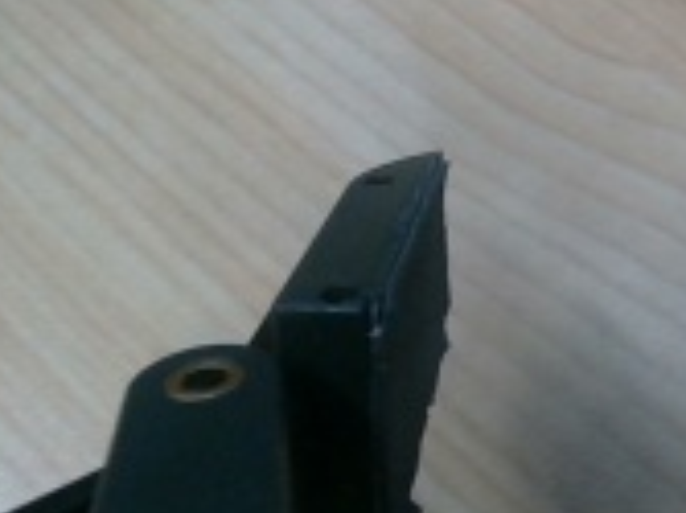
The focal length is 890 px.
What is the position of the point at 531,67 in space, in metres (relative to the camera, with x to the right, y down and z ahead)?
(0.034, -0.034, 0.155)

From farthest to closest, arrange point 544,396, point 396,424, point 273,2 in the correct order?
point 273,2 > point 544,396 > point 396,424

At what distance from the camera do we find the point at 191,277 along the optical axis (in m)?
0.147

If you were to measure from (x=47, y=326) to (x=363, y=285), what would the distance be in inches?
3.37

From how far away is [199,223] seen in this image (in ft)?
0.498

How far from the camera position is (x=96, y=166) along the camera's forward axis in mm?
161

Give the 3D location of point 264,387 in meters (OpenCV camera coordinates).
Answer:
(-0.005, 0.010, 0.071)

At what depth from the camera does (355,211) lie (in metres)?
0.089

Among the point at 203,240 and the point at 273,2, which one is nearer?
the point at 203,240

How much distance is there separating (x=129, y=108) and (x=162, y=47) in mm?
15

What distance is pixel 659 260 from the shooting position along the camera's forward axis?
0.133 m

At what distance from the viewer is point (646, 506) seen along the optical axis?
11.6cm

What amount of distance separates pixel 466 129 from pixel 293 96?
0.032 m

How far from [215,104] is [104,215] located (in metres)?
0.026

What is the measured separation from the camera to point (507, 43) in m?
0.159

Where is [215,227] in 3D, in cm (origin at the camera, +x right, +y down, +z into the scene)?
(-1.9, -0.5, 15.1)

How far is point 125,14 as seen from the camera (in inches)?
7.02

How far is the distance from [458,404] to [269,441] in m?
0.067

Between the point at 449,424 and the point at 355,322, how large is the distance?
0.059 metres

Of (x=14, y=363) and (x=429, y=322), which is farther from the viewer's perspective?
(x=14, y=363)

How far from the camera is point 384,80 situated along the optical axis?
0.524 feet

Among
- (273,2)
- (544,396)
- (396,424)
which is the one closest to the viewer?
(396,424)
